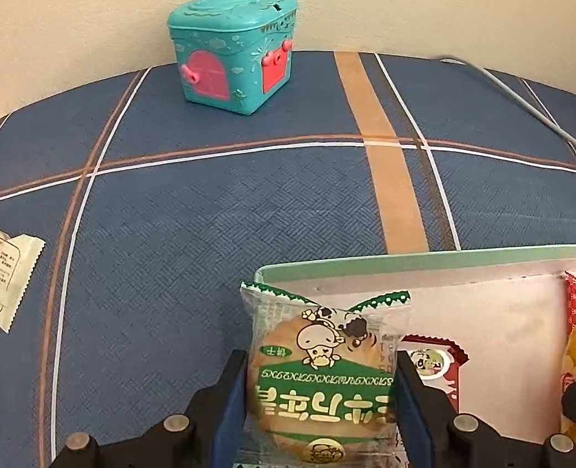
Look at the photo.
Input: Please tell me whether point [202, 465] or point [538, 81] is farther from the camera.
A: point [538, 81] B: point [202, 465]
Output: A
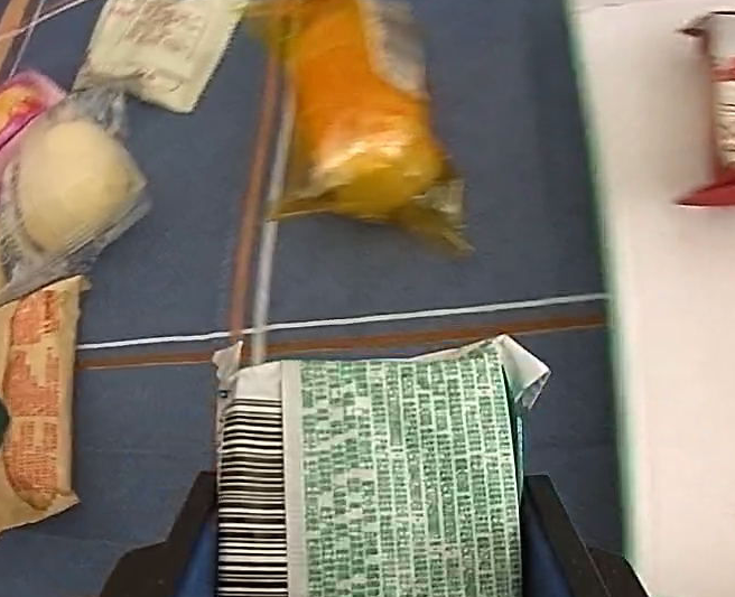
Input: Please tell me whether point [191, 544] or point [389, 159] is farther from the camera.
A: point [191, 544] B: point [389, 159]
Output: B
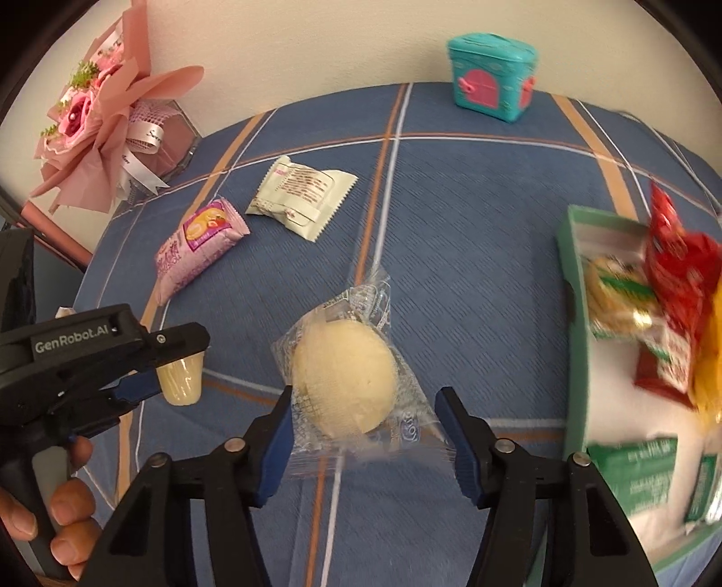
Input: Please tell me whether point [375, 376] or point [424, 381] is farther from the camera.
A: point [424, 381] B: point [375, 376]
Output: A
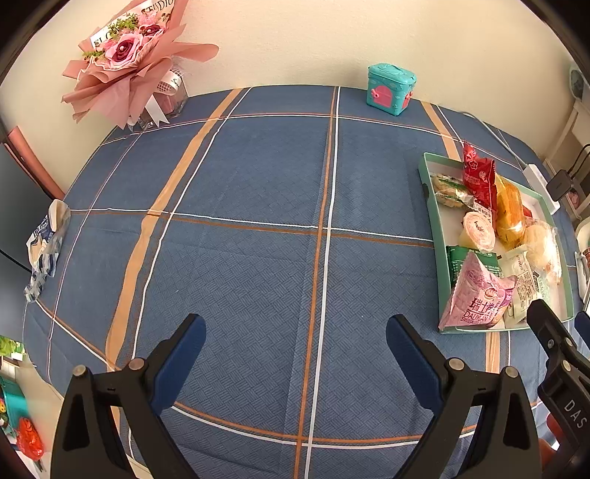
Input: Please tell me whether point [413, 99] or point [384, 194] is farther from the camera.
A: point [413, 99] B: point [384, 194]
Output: A
